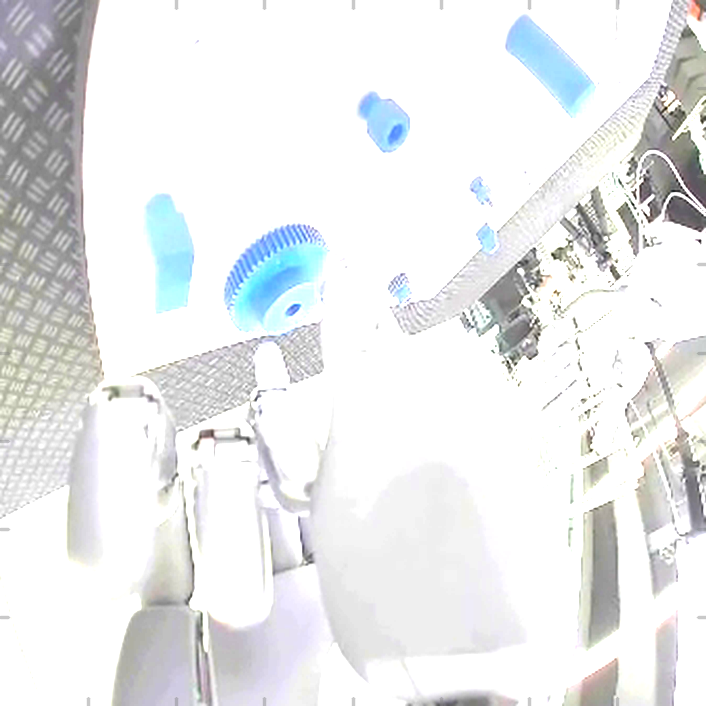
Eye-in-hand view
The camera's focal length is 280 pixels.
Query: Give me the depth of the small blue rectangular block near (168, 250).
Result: Somewhere near 6.6 cm.
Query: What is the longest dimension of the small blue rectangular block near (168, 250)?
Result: 3.1 cm, roughly.
